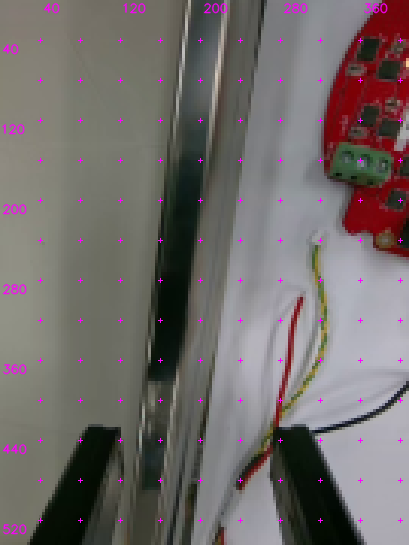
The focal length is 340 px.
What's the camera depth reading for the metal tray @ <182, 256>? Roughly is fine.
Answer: 4 inches.
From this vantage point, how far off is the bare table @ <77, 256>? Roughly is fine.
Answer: 5 inches.
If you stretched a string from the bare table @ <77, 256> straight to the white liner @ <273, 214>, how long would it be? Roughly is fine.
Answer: 3 inches.
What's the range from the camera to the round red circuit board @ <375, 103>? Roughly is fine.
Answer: 4 inches.
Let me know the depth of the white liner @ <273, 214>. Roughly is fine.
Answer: 5 inches.
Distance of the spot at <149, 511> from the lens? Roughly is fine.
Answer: 5 inches.
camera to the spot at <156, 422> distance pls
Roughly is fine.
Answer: 4 inches.
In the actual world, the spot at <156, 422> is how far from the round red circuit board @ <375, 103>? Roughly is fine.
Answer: 5 inches.
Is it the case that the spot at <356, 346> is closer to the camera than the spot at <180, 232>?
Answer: No.
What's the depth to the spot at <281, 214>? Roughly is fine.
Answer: 5 inches.
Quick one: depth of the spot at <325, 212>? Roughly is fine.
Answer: 5 inches.
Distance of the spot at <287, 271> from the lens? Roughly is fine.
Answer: 5 inches.
